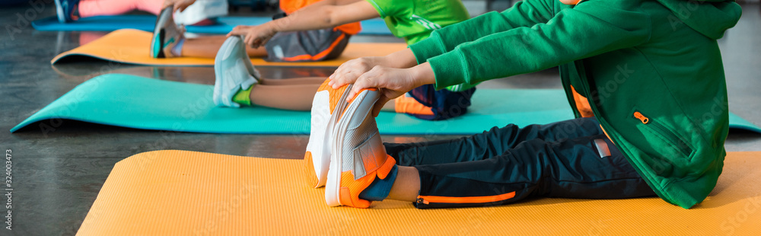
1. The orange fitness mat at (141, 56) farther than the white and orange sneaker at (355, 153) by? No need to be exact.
1.6 m
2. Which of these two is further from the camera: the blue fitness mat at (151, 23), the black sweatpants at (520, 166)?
the blue fitness mat
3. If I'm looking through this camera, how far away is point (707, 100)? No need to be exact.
1.4 m
